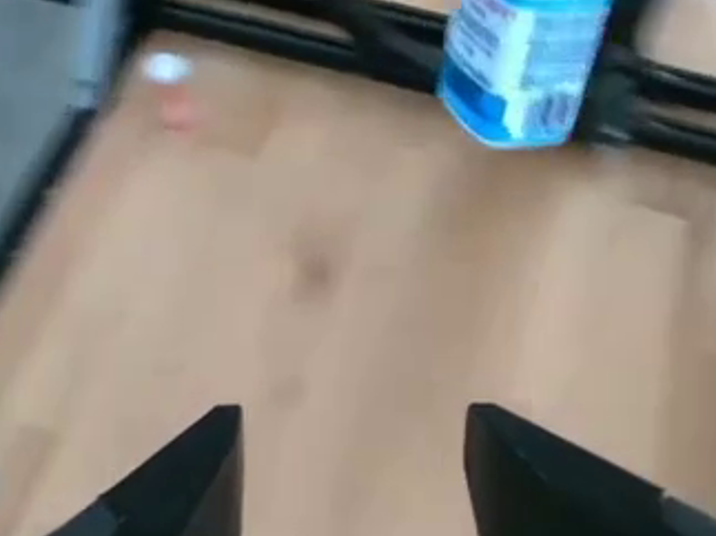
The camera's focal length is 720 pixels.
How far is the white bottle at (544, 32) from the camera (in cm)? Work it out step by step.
Physical size ~ 5.1 cm
Opposite edges: (452, 13), (599, 44)
Size in the image = sqrt((599 - 452)**2 + (44 - 13)**2) = 150 px
Depth = focal length * physical size / size in the image = 720 * 5.1 / 150 = 24.5 cm
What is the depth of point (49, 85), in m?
1.69
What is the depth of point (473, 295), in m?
0.53
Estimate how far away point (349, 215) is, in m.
0.56
